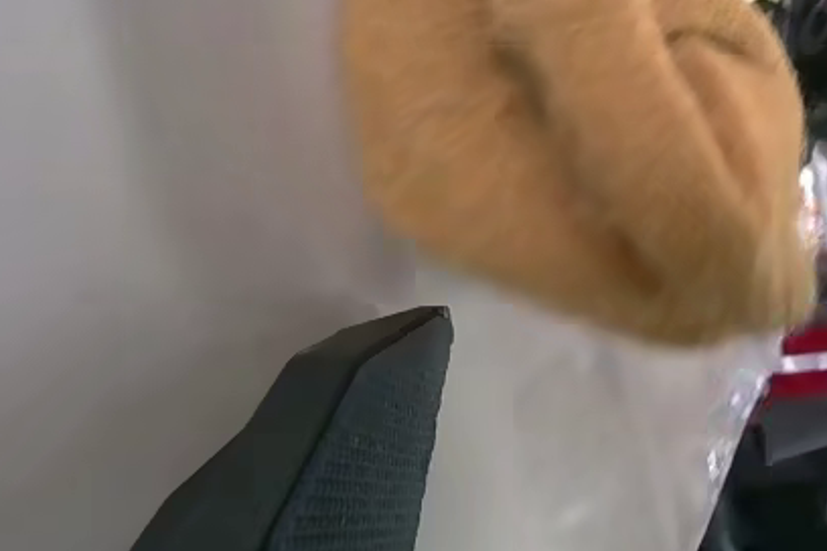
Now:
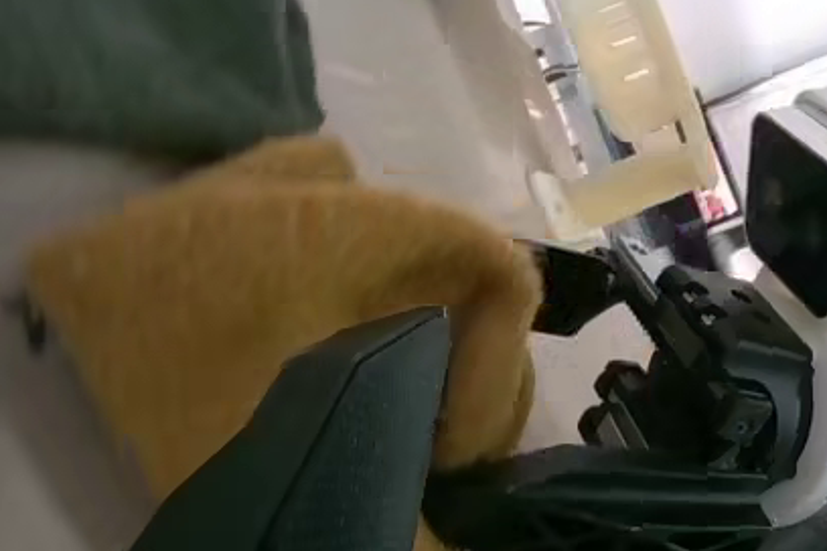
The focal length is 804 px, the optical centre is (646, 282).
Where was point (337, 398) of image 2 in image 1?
on the gripper
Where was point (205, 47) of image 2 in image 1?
out of view
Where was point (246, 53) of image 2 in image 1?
out of view
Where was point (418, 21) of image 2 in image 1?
out of view
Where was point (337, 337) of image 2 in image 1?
on the gripper
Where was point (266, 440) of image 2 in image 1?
on the gripper
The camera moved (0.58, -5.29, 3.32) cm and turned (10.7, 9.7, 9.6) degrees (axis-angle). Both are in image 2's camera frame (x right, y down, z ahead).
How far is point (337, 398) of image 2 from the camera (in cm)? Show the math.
In image 1: it moves with the camera, so can't triangulate
Depth by eye ≈ 7.1 cm
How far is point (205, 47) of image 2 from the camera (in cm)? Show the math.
In image 1: out of view, so can't triangulate
Depth by eye ≈ 17.3 cm
